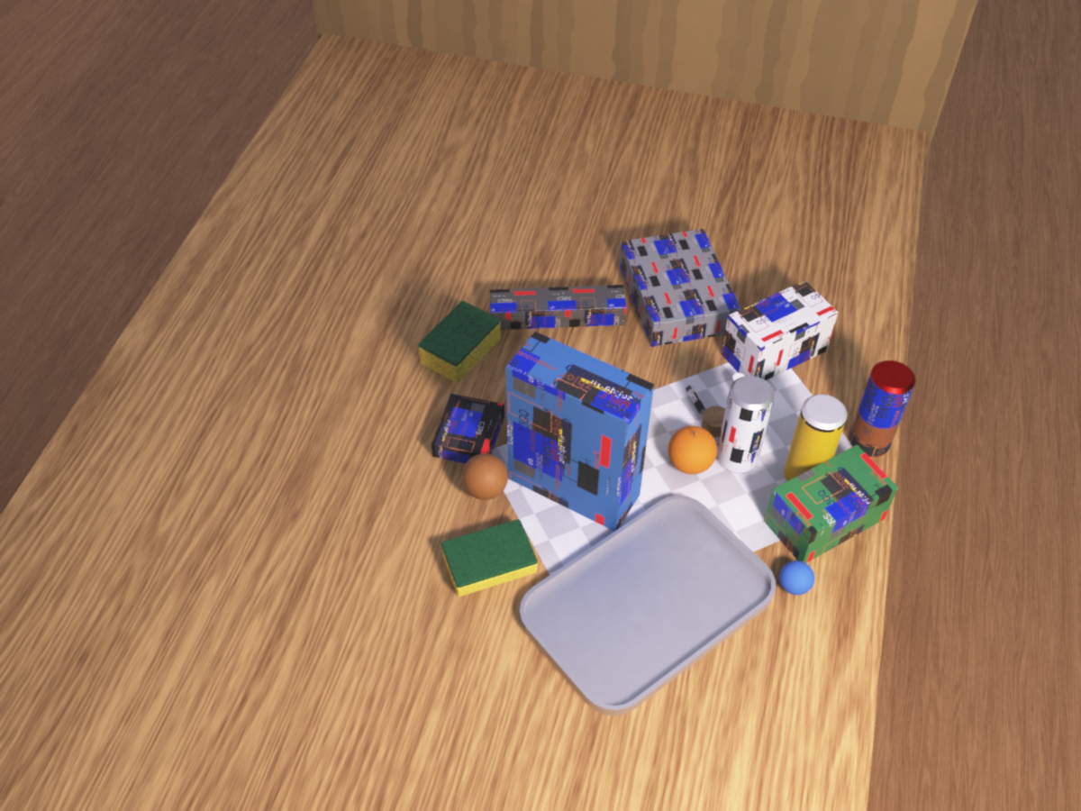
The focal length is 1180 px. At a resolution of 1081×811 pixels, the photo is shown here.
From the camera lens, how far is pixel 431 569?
1.393 m

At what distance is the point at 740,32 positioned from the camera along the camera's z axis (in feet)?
6.168

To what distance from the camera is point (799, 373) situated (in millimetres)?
1593

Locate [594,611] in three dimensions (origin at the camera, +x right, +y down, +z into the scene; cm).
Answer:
(6.2, 23.7, 135.5)

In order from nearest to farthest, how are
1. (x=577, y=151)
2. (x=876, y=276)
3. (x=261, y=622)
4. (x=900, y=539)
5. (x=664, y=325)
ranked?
1. (x=261, y=622)
2. (x=664, y=325)
3. (x=876, y=276)
4. (x=577, y=151)
5. (x=900, y=539)

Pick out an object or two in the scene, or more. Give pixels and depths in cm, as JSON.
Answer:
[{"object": "battery", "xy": [695, 399], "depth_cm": 154.8}, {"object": "box", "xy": [576, 429], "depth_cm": 132.0}]

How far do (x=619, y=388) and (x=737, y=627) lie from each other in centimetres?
30.6

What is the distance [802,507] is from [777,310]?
12.18 inches

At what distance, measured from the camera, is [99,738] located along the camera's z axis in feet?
4.123

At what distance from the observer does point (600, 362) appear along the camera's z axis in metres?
1.314

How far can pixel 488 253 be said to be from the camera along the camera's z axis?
173.6 centimetres

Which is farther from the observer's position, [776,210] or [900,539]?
[900,539]

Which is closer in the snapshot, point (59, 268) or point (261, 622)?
point (261, 622)

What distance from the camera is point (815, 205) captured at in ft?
5.937

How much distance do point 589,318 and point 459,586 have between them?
1.512ft

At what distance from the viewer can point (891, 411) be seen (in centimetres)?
142.6

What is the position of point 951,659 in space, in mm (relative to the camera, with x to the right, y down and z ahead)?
(696, 429, 1990)

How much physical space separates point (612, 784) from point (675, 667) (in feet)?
0.500
